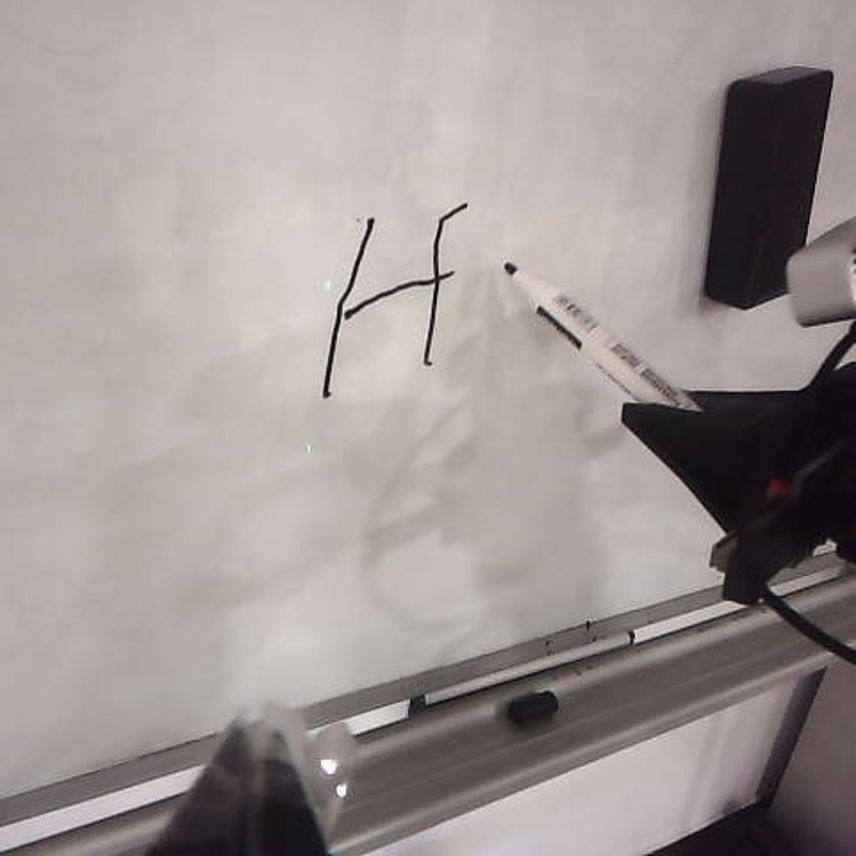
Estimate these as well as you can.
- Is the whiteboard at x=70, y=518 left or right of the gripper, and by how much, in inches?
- 4.0 inches left
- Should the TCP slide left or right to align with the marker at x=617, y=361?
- right
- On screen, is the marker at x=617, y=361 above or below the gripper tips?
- above
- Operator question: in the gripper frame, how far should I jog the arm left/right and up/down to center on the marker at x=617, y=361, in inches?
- 5.7 inches right, 1.4 inches up
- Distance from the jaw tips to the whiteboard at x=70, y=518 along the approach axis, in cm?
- ~14.5 centimetres
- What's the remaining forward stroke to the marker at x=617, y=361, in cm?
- ~19.5 centimetres
